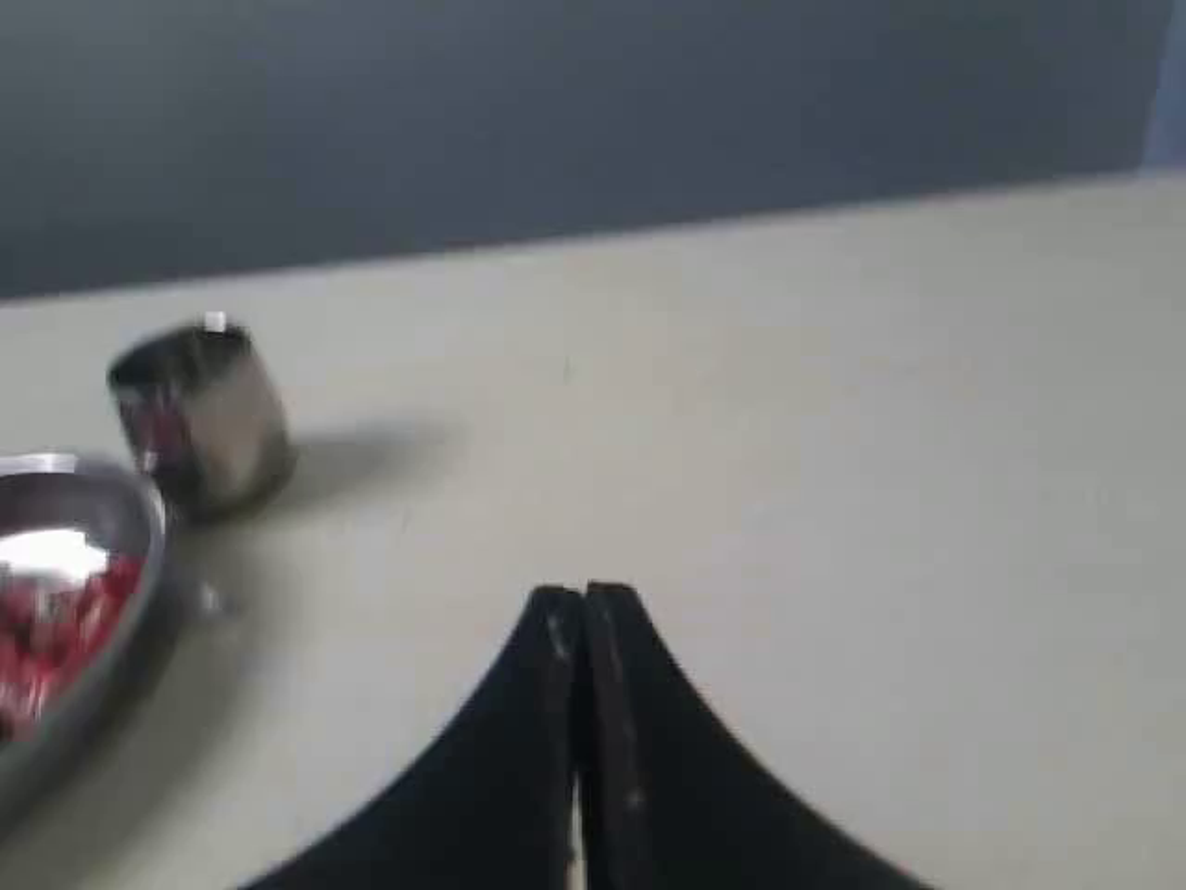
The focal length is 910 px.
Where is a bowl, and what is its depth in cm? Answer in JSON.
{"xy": [102, 657], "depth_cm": 34.0}
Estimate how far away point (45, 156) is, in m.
0.81
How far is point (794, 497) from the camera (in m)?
0.42
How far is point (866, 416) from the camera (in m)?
0.47
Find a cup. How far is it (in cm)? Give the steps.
Location: (201, 418)
Edges: (164, 333), (243, 509)
Size in the image = √((243 − 164)² + (509 − 333)²) = 193 px
True size ≈ 9.8 cm
Distance = focal length × true size / size in the image = 910 × 9.8 / 193 = 46.2 cm
